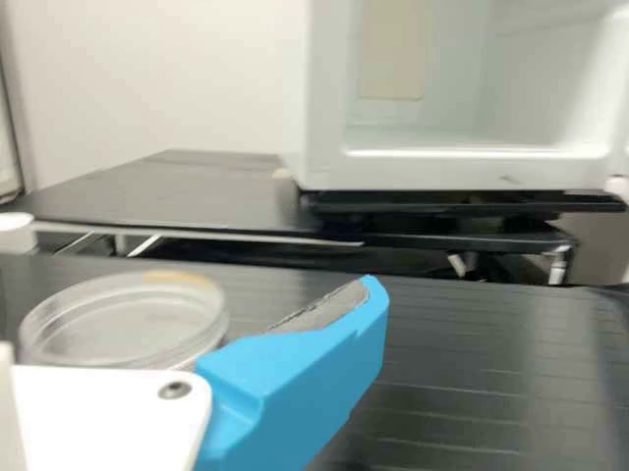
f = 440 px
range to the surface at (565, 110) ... 48 cm.
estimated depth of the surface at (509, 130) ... 58 cm.
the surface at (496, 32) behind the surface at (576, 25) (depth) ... 14 cm.
